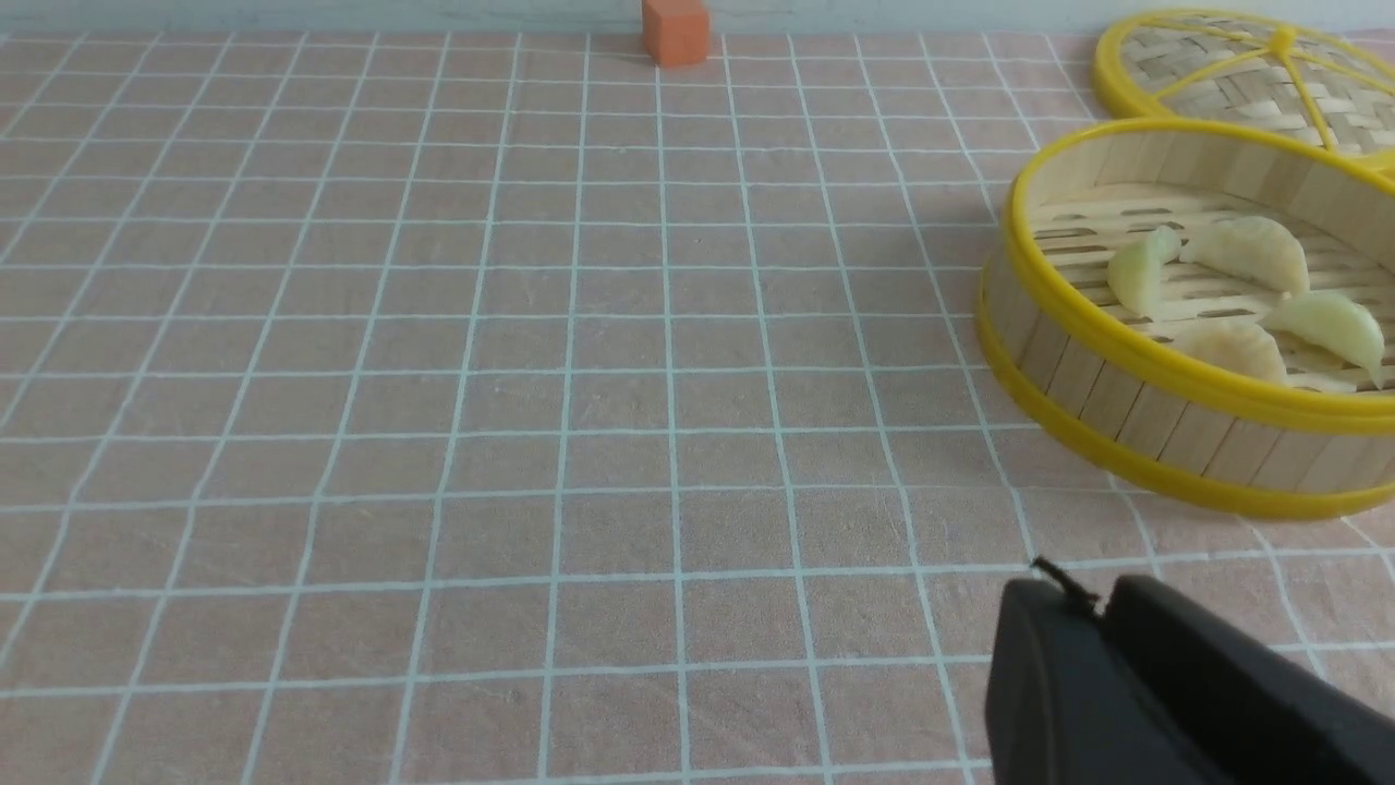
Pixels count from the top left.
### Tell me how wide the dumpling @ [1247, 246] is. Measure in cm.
Something like 3.1cm.

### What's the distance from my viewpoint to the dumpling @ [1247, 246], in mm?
Roughly 477mm from the viewpoint.

